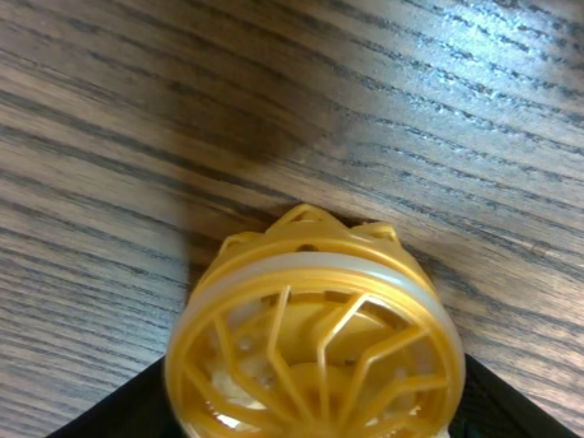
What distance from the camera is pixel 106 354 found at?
0.333ft

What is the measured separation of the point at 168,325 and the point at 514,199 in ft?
0.26

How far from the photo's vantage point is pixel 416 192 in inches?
3.11

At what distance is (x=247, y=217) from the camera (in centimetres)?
8.4

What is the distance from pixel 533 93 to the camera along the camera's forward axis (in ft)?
0.23

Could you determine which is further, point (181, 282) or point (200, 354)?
point (181, 282)

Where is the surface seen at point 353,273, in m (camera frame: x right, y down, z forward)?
(0.010, 0.009, 0.065)

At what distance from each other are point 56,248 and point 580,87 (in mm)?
107

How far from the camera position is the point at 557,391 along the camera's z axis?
0.10 m

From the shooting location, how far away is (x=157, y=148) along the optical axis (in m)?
0.08

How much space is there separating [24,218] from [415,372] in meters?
0.08

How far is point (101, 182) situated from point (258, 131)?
33 mm

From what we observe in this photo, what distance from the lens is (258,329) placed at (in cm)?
6.9

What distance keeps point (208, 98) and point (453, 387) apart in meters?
0.07

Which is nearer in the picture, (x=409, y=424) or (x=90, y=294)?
(x=409, y=424)

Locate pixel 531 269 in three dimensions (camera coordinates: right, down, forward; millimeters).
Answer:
(51, 11, 84)

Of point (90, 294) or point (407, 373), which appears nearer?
point (407, 373)

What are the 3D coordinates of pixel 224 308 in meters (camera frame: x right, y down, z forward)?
(-0.011, 0.014, 0.067)

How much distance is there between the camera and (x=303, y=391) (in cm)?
6.9

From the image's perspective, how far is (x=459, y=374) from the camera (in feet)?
0.23

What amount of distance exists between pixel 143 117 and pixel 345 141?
0.04 meters
